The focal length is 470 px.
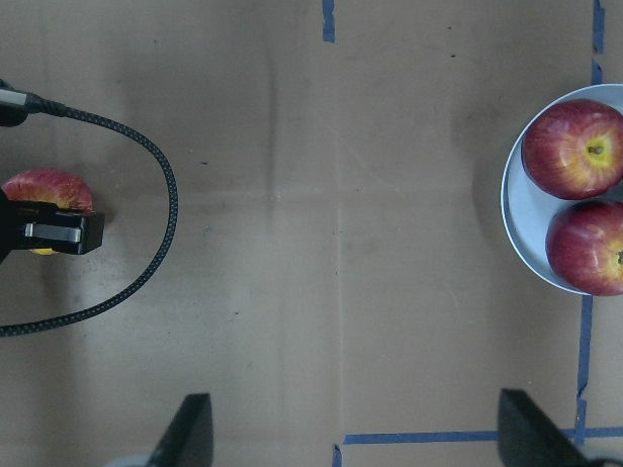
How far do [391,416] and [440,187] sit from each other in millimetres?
221

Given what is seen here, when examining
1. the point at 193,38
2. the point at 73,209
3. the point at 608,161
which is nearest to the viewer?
the point at 608,161

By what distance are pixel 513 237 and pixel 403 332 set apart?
0.13 m

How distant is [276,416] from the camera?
1.471 ft

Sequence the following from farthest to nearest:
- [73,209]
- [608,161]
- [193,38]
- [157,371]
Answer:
[157,371] > [193,38] > [73,209] > [608,161]

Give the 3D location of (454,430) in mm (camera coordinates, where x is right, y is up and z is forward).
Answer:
(136, -188, 447)

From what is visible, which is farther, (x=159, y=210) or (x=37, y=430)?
(x=37, y=430)

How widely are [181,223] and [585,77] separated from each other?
0.38 m

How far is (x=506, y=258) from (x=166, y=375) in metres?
0.33

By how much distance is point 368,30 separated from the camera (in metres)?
0.41

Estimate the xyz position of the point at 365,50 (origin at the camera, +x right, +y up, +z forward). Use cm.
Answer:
(4.7, 15.9, 40.7)

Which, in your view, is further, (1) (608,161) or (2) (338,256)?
(2) (338,256)

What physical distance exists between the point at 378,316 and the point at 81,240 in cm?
25.7

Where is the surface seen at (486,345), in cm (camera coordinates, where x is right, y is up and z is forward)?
(16.3, -10.4, 43.6)

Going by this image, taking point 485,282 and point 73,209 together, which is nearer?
point 73,209

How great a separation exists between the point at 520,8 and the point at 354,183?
0.675 ft

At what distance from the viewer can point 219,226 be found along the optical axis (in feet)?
1.40

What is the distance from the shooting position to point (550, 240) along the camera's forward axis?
400mm

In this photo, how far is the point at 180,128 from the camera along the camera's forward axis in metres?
0.42

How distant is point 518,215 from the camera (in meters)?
0.41

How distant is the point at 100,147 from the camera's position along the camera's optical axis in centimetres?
42.2

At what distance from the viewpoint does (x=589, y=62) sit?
40.4 centimetres

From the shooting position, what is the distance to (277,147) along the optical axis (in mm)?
418
